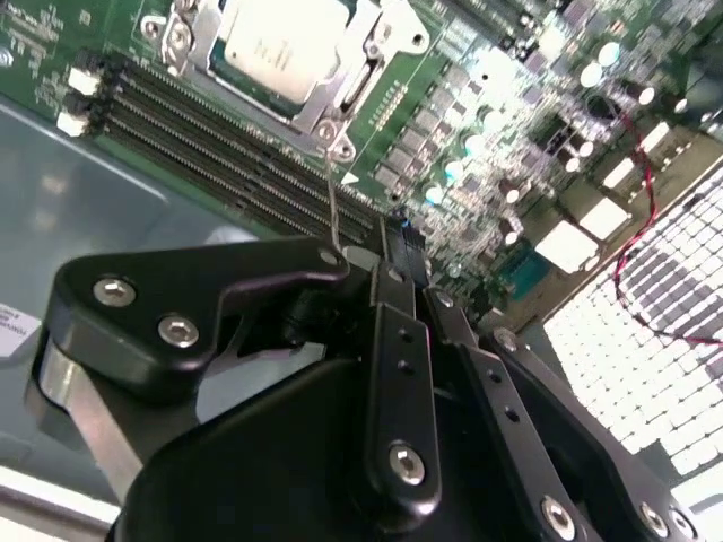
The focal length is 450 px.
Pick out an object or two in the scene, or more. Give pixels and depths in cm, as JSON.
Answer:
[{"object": "cpu", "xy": [277, 52], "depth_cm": 17.8}]

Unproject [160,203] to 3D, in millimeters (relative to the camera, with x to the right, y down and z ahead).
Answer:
(-94, -30, 210)

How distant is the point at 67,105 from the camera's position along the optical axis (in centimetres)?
18.3

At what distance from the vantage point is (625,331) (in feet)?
0.549

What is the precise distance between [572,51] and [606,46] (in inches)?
0.50

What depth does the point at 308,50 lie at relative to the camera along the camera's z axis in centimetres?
17.8

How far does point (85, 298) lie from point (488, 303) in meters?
0.189

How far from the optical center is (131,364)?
6.7 cm

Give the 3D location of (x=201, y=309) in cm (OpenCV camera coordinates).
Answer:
(-2.8, 0.7, 7.9)

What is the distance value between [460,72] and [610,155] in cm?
7.9

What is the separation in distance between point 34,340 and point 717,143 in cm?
24.6

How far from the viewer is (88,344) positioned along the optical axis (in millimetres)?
68

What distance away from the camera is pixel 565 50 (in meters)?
0.180

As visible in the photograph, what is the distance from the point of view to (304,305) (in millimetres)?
108

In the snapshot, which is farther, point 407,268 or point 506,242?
point 506,242

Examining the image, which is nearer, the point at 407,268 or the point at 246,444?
the point at 246,444

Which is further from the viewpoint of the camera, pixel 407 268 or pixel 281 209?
pixel 281 209

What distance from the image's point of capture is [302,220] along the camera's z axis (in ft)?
0.737
